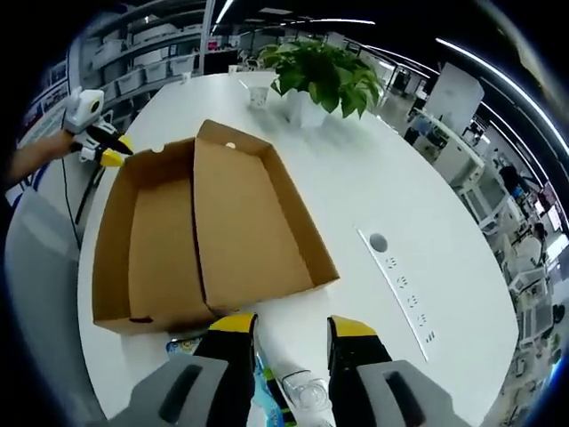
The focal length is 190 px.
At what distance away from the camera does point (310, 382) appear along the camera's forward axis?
0.100 meters

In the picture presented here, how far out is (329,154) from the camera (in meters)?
0.471

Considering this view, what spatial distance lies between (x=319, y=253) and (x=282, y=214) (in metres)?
0.094

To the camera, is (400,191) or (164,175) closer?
(164,175)

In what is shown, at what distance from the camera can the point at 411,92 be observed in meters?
3.432

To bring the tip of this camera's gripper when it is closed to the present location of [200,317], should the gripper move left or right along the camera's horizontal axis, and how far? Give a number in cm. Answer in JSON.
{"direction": "left", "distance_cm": 10.4}

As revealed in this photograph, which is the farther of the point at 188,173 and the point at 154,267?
the point at 188,173

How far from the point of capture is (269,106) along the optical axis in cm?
61.5

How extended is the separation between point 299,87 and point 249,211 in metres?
0.394

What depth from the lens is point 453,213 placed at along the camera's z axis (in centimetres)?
47.0

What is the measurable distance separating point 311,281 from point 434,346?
10.90 inches

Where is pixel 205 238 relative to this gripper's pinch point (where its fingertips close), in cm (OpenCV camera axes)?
(-10.1, -4.5, 5.1)

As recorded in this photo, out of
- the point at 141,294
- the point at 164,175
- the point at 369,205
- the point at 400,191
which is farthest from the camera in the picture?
the point at 400,191

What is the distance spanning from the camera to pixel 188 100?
23.38 inches

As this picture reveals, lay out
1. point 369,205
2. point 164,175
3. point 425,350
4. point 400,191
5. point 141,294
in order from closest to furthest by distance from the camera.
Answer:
1. point 141,294
2. point 425,350
3. point 164,175
4. point 369,205
5. point 400,191

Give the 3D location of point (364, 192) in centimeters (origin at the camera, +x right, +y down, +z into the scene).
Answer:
(16.3, -8.4, 40.6)

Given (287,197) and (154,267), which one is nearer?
(154,267)

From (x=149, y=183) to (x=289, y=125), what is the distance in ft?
1.426

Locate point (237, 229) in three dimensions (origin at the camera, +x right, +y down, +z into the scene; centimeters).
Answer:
(-6.7, 0.0, 22.2)

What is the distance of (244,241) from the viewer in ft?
0.717

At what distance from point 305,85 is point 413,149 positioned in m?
0.626

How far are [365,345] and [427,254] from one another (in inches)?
15.03

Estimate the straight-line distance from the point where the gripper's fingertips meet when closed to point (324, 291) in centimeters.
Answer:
14.2

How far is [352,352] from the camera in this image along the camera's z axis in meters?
0.064

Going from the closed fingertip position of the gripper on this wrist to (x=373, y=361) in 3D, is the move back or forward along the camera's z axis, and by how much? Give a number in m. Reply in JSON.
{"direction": "back", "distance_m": 0.072}

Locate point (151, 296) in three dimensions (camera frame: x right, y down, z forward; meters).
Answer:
(-0.201, 0.096, 0.199)

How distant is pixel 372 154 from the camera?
531 millimetres
